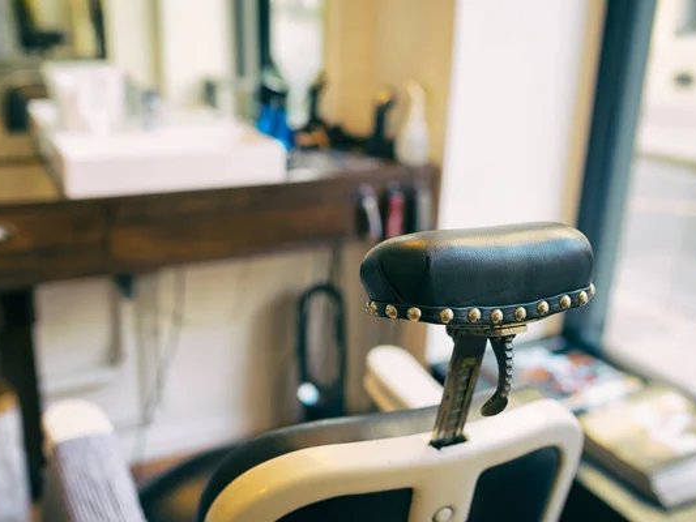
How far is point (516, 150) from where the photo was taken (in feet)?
6.12

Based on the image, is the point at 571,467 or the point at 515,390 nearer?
the point at 571,467

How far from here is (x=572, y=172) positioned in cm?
196

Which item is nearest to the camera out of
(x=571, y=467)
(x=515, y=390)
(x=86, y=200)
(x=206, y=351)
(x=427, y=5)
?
(x=571, y=467)

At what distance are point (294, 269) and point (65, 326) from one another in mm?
683

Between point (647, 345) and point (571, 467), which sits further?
point (647, 345)

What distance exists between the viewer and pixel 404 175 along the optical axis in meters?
1.81

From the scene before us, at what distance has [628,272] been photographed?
209cm

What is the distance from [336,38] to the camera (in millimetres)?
2084

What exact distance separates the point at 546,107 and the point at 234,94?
87 centimetres

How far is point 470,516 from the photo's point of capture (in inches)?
34.4

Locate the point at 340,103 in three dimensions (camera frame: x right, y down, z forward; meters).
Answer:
(-0.02, -0.49, 2.18)

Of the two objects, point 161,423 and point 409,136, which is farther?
point 161,423

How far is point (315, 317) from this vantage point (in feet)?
7.43

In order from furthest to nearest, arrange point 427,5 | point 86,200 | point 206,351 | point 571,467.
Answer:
point 206,351
point 427,5
point 86,200
point 571,467

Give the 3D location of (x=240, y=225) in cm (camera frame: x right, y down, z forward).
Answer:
(-25, -8, 165)

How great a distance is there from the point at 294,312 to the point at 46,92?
0.96 meters

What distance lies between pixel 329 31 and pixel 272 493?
1.66 m

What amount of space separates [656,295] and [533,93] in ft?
2.48

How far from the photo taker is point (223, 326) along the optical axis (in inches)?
85.1

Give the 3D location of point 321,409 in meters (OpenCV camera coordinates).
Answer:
(-0.08, 0.46, 2.19)

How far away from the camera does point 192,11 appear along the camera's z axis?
6.16 feet

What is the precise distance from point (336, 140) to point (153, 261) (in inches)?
30.5
